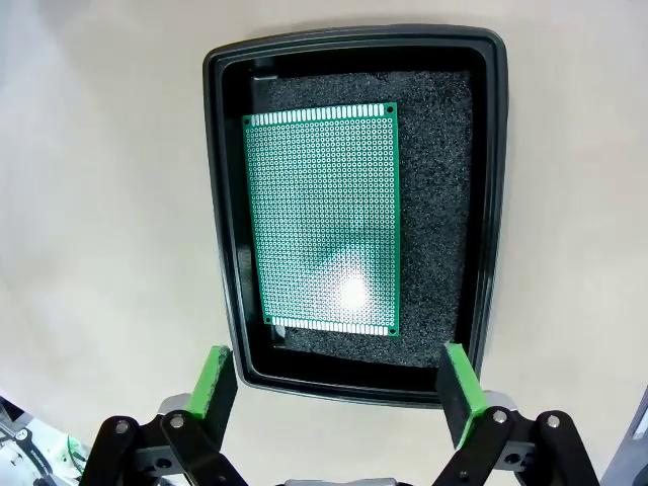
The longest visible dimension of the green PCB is 12.1 cm.
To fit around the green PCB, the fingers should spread 7.8 cm.
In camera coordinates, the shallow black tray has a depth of 14.7 cm.
